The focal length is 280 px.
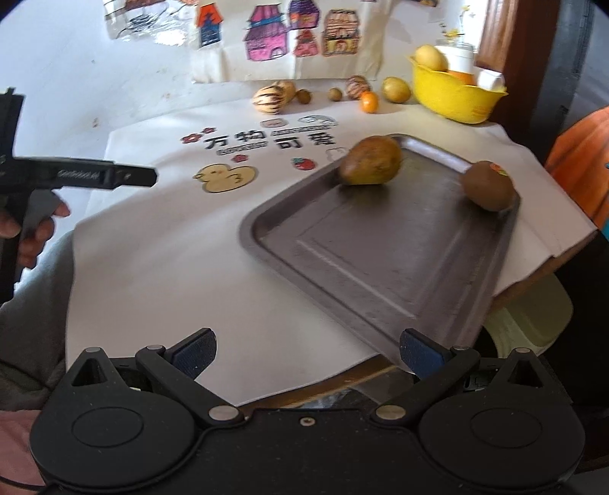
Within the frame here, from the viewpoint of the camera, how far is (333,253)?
233 mm

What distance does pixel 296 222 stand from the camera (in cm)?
25.6

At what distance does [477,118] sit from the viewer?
1.391 feet

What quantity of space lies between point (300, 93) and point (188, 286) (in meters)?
0.39

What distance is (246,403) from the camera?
15.8 centimetres

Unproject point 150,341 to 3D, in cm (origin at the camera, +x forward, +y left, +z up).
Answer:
(17.8, 11.4, -5.8)

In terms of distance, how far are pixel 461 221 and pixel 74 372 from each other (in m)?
0.32

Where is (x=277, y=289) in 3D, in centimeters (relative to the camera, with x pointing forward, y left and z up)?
(21.1, 2.3, -2.1)

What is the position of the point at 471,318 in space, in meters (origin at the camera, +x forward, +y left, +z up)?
(0.176, -0.117, -0.041)

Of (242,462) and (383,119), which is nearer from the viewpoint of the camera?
(242,462)

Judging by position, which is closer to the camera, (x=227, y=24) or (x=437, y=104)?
(x=227, y=24)

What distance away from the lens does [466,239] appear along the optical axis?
0.812 feet

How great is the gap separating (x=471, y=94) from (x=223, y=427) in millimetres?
554

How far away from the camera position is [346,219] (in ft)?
0.85

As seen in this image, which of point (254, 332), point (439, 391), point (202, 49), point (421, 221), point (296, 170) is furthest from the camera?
point (202, 49)

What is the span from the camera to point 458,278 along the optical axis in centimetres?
21.6

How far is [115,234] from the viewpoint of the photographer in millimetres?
241

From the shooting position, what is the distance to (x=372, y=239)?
0.804 feet

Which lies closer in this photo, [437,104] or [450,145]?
[450,145]

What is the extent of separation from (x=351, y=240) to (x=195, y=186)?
0.591 feet

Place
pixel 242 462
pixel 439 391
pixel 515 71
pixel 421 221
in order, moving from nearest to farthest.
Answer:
pixel 242 462 < pixel 439 391 < pixel 421 221 < pixel 515 71

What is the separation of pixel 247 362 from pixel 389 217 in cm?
18.3

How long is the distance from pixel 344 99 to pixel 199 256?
1.384 ft
